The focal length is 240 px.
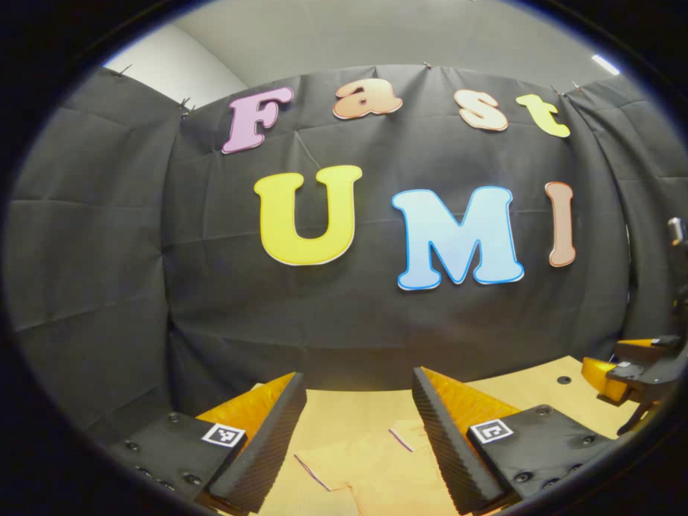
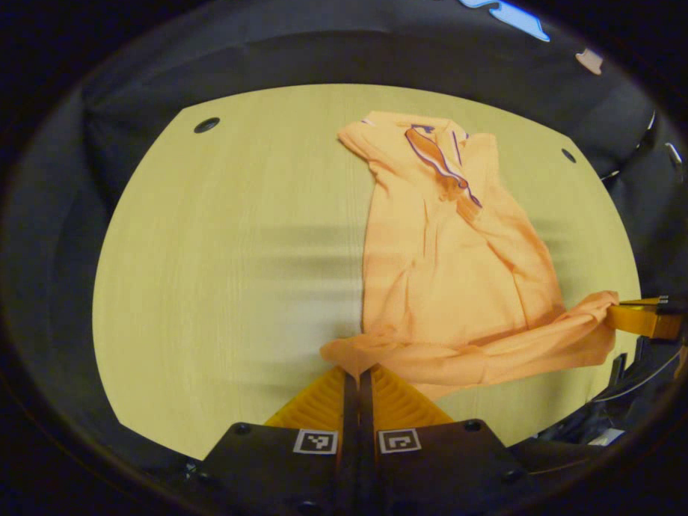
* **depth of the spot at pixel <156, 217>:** 15.1 inches
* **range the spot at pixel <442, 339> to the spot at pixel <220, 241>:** 14.6 inches
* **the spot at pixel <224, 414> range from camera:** 9.6 inches
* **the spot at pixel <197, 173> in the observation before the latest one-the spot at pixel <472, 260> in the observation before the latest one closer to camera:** the spot at pixel <472, 260> in the observation before the latest one
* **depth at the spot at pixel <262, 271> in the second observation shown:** 13.1 inches
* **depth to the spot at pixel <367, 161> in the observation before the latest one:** 32.3 inches
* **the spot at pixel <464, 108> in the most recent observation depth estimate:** 21.3 inches
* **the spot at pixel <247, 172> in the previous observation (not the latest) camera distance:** 35.3 inches
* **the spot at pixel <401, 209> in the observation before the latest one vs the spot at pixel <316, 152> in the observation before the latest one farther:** the spot at pixel <316, 152> in the observation before the latest one
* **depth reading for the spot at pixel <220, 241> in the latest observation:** 13.9 inches
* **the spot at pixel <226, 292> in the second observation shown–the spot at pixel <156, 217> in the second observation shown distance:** 10.9 inches
